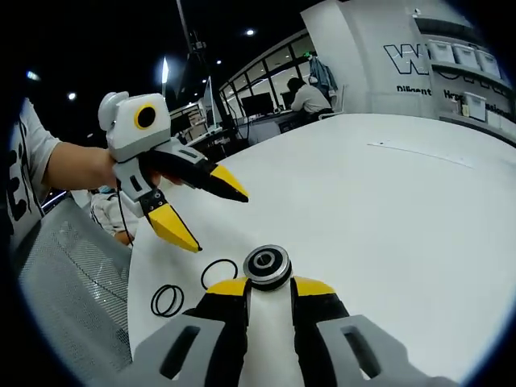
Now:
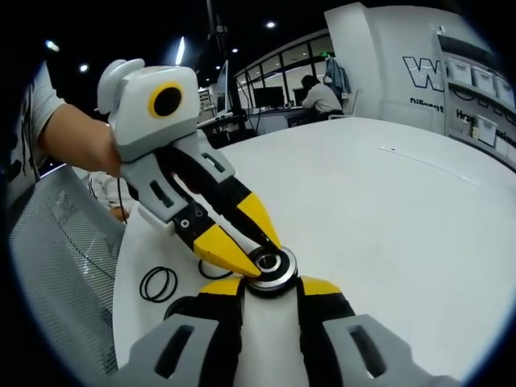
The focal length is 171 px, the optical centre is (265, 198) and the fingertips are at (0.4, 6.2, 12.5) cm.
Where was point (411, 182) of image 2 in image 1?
[401, 174]
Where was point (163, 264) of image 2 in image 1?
[169, 282]
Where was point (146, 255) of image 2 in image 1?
[154, 275]
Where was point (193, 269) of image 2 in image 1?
[197, 284]
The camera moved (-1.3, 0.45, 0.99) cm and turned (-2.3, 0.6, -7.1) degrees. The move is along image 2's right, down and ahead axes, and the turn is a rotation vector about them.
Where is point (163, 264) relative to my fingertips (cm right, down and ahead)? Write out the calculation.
In image 1: (169, 282)
Lens distortion: too large to triangulate
Depth by eye ~ 15.7 cm
Right of the camera ~ -11.5 cm
Down from the camera ~ 7.5 cm
From the fingertips = (right, down, depth) - fingertips = (-11.5, 7.5, 15.7) - (0.4, 6.2, 12.5) = (-11.9, 1.3, 3.2) cm
Would closing now pinch that exact spot? no
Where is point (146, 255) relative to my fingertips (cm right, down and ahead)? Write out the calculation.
In image 1: (154, 275)
Lens distortion: too large to triangulate
Depth by eye ~ 17.1 cm
Right of the camera ~ -15.3 cm
Down from the camera ~ 7.4 cm
From the fingertips = (right, down, depth) - fingertips = (-15.3, 7.4, 17.1) - (0.4, 6.2, 12.5) = (-15.7, 1.2, 4.6) cm
Would closing now pinch that exact spot? no
